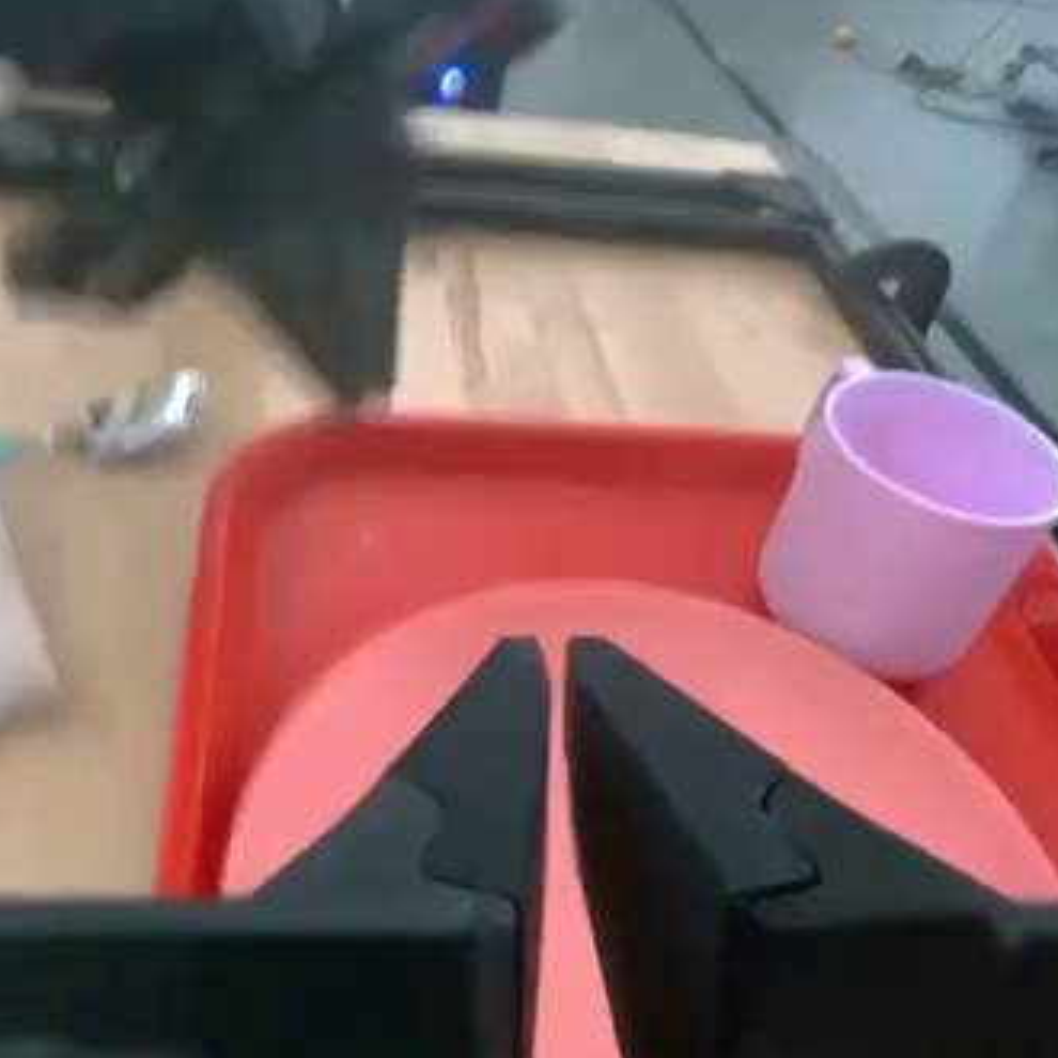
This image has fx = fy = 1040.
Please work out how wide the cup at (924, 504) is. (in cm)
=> About 8.8 centimeters
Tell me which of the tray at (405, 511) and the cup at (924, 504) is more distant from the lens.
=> The tray
